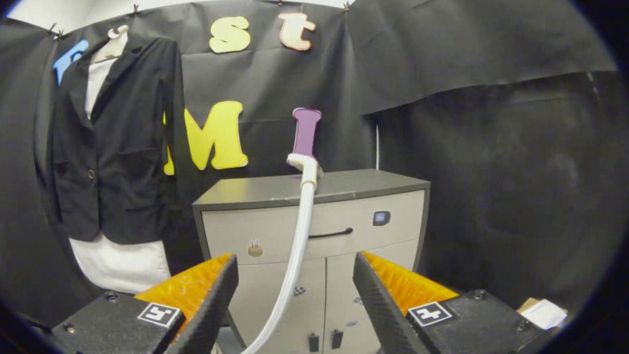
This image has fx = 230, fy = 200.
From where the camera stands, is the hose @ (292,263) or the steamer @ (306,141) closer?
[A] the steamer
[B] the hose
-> [B]
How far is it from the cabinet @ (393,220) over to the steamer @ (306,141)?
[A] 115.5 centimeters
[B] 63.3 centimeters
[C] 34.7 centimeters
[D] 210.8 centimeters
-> [B]
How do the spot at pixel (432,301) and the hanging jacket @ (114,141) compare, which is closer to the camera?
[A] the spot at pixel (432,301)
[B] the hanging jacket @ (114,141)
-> [A]
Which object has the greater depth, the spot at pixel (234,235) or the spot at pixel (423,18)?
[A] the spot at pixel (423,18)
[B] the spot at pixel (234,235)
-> [A]
